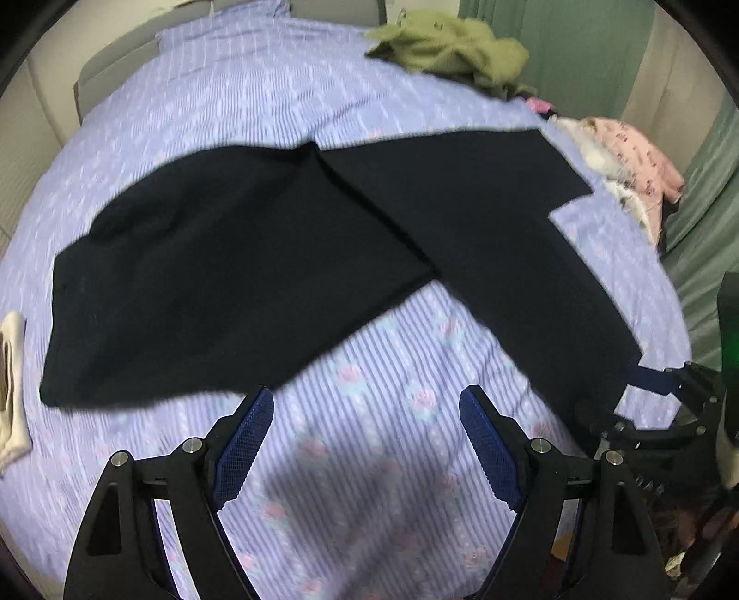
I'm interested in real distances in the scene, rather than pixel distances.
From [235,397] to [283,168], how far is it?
266 millimetres

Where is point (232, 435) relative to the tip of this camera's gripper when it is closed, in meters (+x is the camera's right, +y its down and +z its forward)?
(-0.043, 0.005, -0.053)

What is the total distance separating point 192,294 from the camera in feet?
0.741

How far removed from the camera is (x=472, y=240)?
289mm

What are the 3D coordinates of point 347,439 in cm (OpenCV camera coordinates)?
(-1.5, 10.0, 20.7)

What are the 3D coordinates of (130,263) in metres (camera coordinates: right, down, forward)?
(-0.277, -0.058, 0.242)

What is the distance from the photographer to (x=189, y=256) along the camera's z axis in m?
0.239

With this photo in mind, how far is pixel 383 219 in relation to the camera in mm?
291

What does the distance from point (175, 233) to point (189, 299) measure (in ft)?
0.300

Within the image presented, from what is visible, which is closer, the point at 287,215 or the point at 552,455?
the point at 552,455

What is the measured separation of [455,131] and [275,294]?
1.279ft

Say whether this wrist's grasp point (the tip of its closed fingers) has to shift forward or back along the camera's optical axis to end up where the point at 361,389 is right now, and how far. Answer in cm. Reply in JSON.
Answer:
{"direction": "forward", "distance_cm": 9.3}

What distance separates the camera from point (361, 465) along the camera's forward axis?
19.9 cm

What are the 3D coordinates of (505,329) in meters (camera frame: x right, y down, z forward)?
(0.131, 0.016, 0.243)

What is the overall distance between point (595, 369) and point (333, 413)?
28.6cm

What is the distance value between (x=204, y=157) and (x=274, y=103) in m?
0.266

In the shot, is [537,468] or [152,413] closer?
[537,468]

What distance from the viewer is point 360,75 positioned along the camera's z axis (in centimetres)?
48.2

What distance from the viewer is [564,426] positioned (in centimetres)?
21.4

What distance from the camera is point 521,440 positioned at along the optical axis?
2.89 inches

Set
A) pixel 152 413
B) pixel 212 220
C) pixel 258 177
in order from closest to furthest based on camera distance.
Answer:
pixel 152 413 → pixel 212 220 → pixel 258 177

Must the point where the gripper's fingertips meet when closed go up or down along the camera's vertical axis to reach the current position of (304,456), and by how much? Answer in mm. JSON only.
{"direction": "down", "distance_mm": 78}

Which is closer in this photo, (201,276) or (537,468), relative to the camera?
(537,468)

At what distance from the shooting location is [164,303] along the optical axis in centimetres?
22.0

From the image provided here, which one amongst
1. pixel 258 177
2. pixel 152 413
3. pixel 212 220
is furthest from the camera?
pixel 258 177

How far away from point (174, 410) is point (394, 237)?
272 mm

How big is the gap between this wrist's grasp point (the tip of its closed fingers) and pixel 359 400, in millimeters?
97
